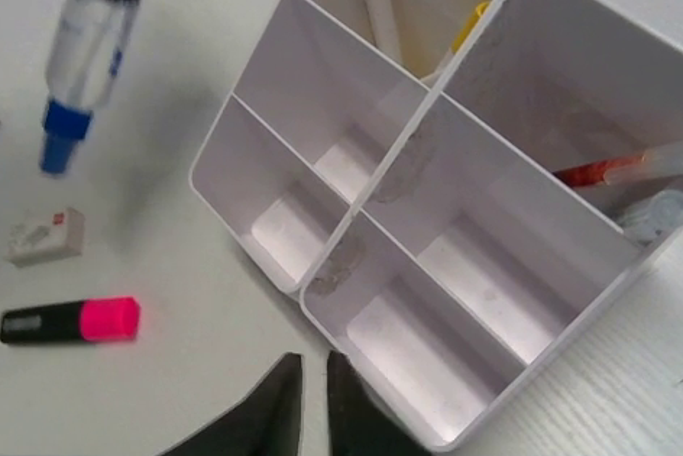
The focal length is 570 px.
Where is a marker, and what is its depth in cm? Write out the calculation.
Location: (83, 320)
Edge pixels: (68, 302), (70, 341)
Apparent size = sqrt((70 - 68)**2 + (341 - 302)**2) = 39 px
Physical size ~ 2.6 cm
Distance = focal length * physical size / apparent size = 570 * 2.6 / 39 = 38.0 cm
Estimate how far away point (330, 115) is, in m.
0.33
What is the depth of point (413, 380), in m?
0.30
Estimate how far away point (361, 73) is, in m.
0.26
